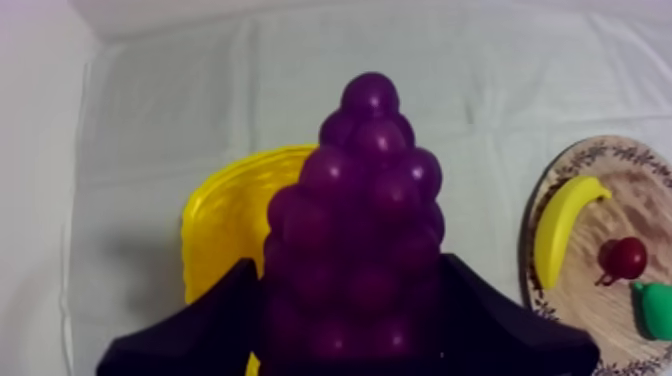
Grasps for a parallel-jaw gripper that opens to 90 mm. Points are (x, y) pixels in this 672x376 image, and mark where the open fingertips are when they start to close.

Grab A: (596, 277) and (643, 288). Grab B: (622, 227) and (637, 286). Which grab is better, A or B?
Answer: B

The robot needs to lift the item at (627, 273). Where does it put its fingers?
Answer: [[616, 295], [626, 226]]

